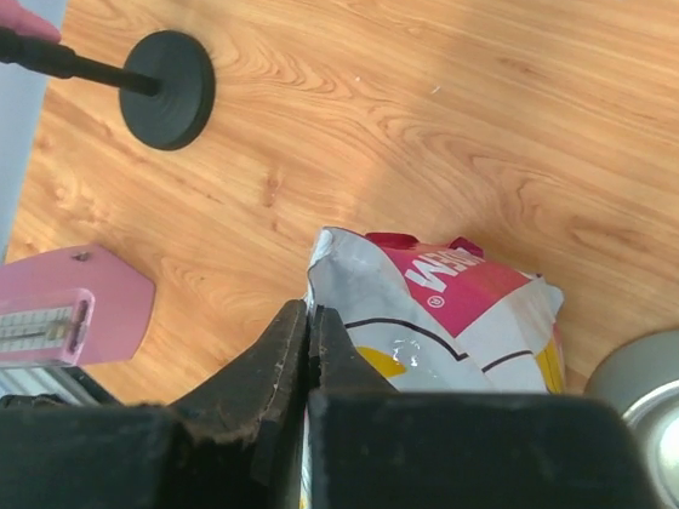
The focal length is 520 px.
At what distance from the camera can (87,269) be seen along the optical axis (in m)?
0.50

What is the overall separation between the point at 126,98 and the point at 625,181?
431mm

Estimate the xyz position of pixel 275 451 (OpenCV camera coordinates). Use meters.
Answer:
(-0.009, 0.026, 0.070)

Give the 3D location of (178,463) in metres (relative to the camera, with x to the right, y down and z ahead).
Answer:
(-0.012, 0.016, 0.040)

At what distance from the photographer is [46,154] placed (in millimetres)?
578

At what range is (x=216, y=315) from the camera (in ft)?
1.59

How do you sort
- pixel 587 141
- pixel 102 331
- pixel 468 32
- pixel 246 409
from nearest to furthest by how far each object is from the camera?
1. pixel 246 409
2. pixel 587 141
3. pixel 468 32
4. pixel 102 331

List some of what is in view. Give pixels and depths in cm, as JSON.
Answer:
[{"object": "bag", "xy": [448, 296], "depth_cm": 19.0}]

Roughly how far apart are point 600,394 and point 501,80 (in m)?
0.22

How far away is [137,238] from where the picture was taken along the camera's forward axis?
0.52m

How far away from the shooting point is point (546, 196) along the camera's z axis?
35.4 cm

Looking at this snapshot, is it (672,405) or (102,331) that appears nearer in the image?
(672,405)

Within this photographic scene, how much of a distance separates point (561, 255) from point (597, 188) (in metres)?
0.05

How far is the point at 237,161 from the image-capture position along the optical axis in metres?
0.46

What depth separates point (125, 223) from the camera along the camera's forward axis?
53.0 centimetres

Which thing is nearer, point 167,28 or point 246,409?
point 246,409

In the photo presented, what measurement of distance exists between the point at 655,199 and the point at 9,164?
688 mm

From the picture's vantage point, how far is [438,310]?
17.8 cm
